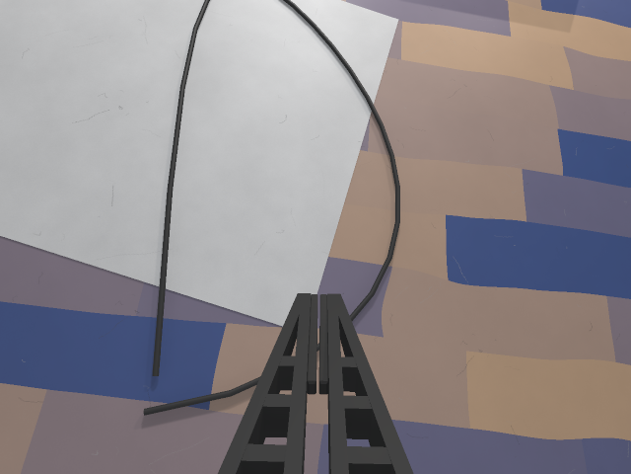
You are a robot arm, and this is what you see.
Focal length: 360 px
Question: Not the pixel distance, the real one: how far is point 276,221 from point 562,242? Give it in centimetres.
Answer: 22.9 centimetres

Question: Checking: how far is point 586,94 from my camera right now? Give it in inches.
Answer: 13.8 inches

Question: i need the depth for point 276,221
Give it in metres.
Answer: 0.267 metres

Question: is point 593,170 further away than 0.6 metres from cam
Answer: No

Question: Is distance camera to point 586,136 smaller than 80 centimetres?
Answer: Yes

